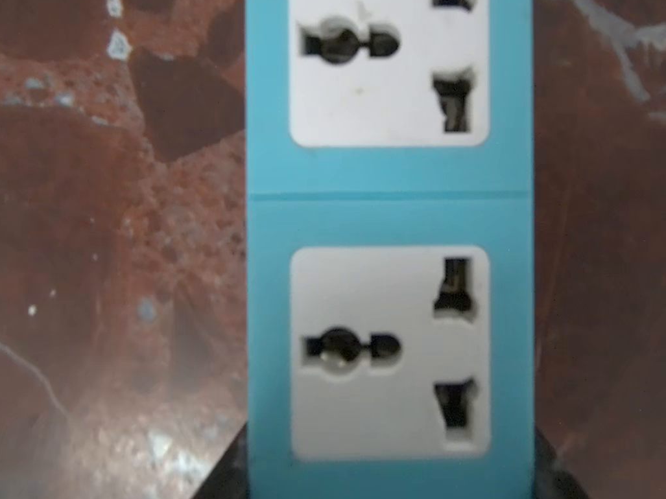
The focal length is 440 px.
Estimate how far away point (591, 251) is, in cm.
10.6
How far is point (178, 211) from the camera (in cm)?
10.5
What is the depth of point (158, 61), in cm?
10.5
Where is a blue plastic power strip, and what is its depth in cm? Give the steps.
Position in the image: (389, 193)
Opposite edges: (246, 206), (533, 208)
Size in pixels = √((533 - 246)² + (208 - 206)²) = 287 px
Physical size ≈ 4.9 cm
Distance from the camera = focal length · physical size / size in pixels = 440 · 4.9 / 287 = 7.5 cm
